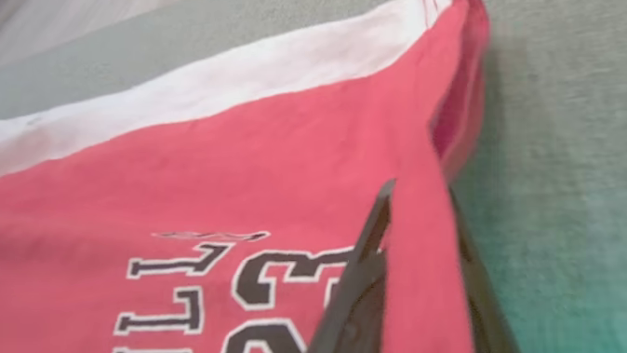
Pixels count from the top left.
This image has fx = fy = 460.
Input: The spot at 586,224 or the spot at 188,33: which one is nearer the camera? Use a full sentence.
Output: In the depth comparison of the spot at 586,224 and the spot at 188,33, the closer one is the spot at 586,224.
Input: Along the viewing direction, how far away is the spot at 234,150? Round it. Use a full sentence.
Output: The spot at 234,150 sits 15 centimetres from the camera.
Input: Estimate the distance from the camera to the spot at 261,175. Round it. Use a full sentence.
Output: From the lens, the spot at 261,175 is about 14 centimetres away.
